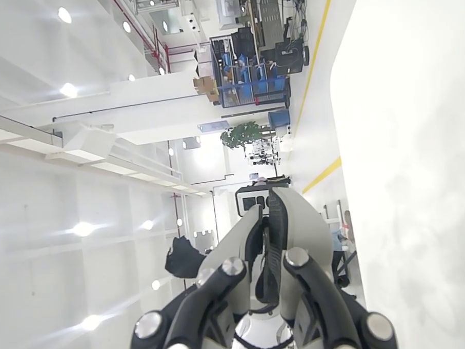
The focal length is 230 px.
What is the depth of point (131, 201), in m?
5.884
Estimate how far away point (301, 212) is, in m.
0.106
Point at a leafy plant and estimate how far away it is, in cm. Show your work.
Location: (240, 135)
Edges: (223, 143), (261, 128)
Span in pixels = √((261 - 223)² + (143 - 128)²) = 41 px
Actual span ≈ 108.9 cm
Distance = focal length × actual span / span in pixels = 230 × 108.9 / 41 = 610.9 cm
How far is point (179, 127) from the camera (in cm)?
545.5
